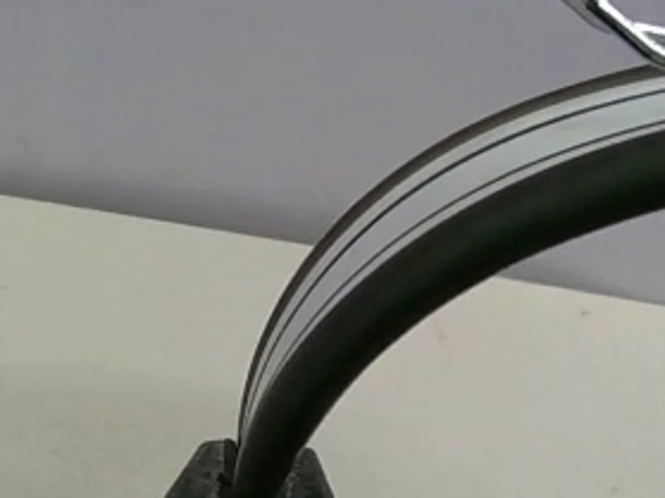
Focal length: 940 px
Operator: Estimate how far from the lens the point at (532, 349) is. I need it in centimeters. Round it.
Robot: 72 centimeters
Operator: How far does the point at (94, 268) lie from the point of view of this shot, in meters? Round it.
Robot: 0.66 meters
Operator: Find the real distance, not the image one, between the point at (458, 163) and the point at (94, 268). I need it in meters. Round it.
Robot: 0.58 meters
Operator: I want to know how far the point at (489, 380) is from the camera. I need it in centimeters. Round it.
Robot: 69 centimeters
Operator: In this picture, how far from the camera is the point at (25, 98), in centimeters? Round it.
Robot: 63 centimeters
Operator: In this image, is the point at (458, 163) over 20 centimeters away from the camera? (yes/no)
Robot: No
